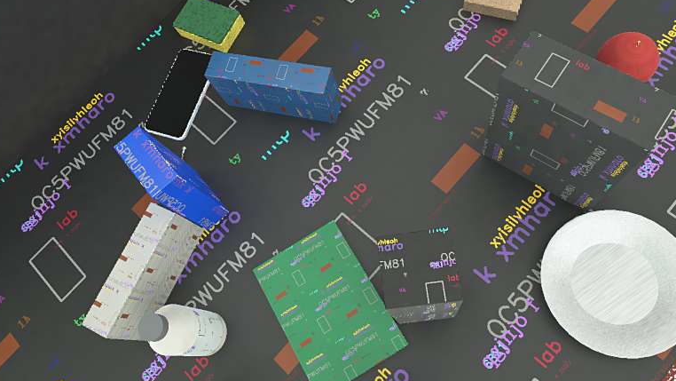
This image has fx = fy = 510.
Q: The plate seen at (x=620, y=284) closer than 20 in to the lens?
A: no
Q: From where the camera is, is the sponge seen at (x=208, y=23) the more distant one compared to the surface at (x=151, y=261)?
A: yes
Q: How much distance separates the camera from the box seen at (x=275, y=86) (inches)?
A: Close to 27.6 in.
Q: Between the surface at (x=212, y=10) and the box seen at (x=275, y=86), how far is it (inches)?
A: It's about 9.4 in.
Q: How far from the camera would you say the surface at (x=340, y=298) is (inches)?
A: About 26.7 in.
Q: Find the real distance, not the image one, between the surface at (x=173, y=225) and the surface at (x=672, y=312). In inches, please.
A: roughly 24.6 in
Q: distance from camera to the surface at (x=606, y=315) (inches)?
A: Around 24.4 in.
